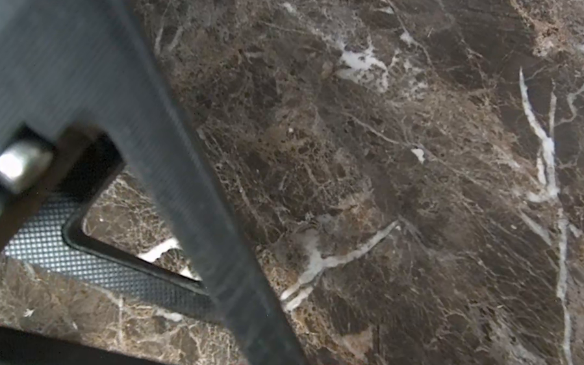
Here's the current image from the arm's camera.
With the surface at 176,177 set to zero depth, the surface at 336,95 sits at 19.4 cm.
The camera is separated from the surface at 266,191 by 22.7 cm.
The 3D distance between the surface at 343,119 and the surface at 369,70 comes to 3.6 cm.
